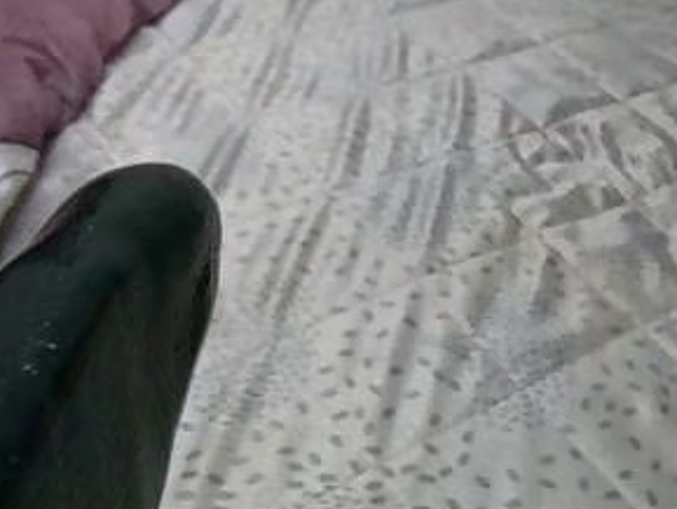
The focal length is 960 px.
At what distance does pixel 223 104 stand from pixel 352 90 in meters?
0.095

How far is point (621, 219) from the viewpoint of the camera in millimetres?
617

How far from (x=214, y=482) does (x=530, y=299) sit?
0.693 ft

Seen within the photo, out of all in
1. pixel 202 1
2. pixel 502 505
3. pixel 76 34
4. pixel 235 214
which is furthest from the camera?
pixel 202 1

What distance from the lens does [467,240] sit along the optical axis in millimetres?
585

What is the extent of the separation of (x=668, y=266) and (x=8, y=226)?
0.393 metres

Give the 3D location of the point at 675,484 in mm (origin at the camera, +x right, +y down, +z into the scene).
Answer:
(168, 115, 468)

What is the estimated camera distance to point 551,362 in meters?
0.519

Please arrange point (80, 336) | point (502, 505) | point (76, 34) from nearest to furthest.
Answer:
point (80, 336) → point (502, 505) → point (76, 34)

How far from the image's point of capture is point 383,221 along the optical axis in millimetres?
590

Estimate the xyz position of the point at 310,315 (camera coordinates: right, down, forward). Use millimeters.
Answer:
(-14, 32, 528)

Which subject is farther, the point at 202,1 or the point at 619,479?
the point at 202,1

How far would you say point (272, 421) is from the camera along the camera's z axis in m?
0.477

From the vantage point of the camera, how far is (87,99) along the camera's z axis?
641 mm

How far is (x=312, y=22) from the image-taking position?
75.9 cm

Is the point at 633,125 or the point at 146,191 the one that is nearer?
the point at 146,191

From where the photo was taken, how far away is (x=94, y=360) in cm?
7.2

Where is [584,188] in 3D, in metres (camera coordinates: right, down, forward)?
(0.168, -0.045, 0.636)

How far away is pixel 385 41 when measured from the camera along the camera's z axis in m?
0.750

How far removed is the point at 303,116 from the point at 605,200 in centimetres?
21.6

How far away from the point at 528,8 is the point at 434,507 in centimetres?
51.5

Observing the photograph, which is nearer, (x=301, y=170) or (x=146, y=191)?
(x=146, y=191)

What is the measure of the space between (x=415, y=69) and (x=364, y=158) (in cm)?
12.7
